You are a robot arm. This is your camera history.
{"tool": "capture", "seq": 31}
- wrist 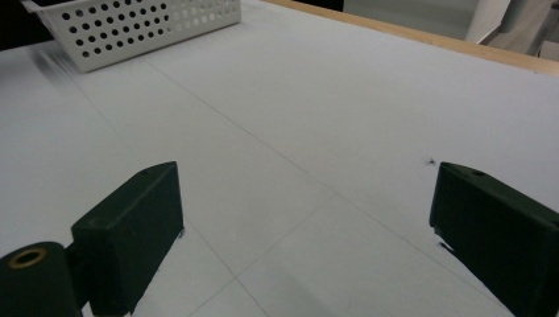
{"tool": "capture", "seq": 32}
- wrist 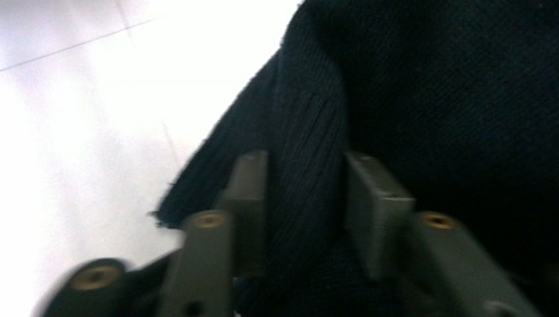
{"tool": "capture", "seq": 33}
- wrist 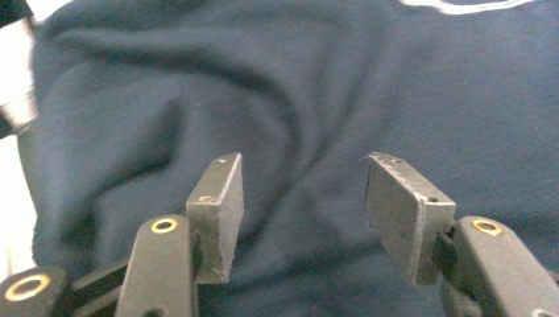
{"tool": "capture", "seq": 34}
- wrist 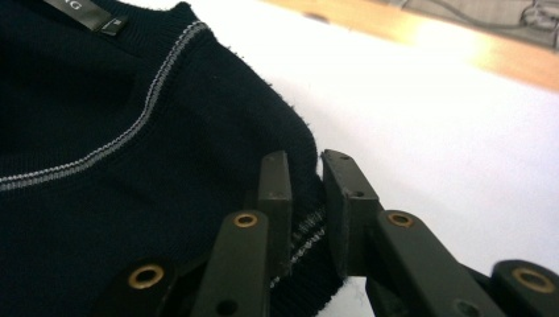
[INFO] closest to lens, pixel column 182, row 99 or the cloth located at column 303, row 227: The cloth located at column 303, row 227
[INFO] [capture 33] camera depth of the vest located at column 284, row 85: 204 mm
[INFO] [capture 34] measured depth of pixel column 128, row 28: 170 mm
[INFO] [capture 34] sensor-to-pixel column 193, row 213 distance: 124 mm
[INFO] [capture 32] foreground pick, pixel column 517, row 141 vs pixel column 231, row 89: Pixel column 517, row 141
